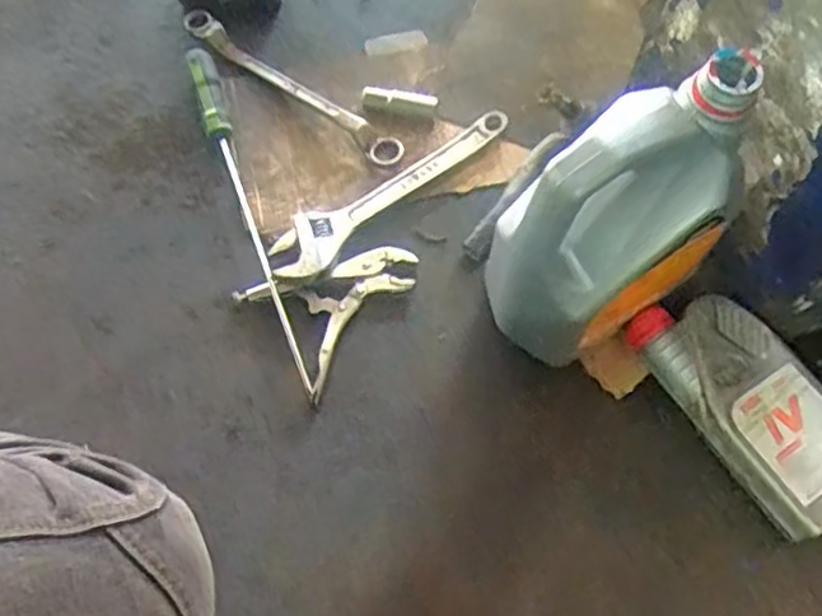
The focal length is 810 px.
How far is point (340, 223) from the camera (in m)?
0.796
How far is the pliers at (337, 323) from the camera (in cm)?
76.8
